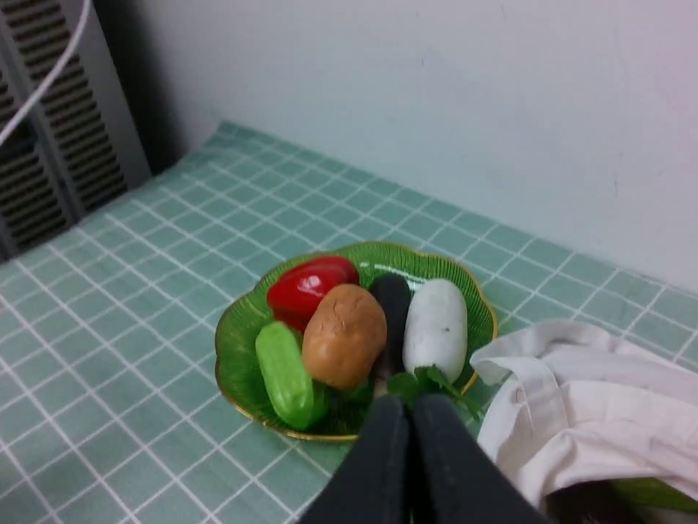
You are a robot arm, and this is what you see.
Operator: Tell me how far into the scene the point at 104,480 sits, measured from the camera. Measure in inches. Roughly is fine. Number only.
Robot: 21
Operator: Is the point at 147,336 at less than 20 inches from the camera?
Robot: No
Operator: Now determine: the point at 208,255 or the point at 192,342, which is farther from the camera?
Robot: point at 208,255
Operator: Give me the range from the camera to the point at 604,471. Measure in inches. Roughly is fine. Number only.
Robot: 14
Operator: Which lies at the greater depth: the point at 393,427 or the point at 457,348?
Robot: point at 457,348
Operator: Measure the point at 604,471 to the point at 147,336, straight line. Measure in inches. Roughly is fine. Number only.
Robot: 18
Operator: Estimate the distance that separates the point at 457,348 and the point at 393,427. Measure in inches. Roughly is fine. Number only.
Robot: 17
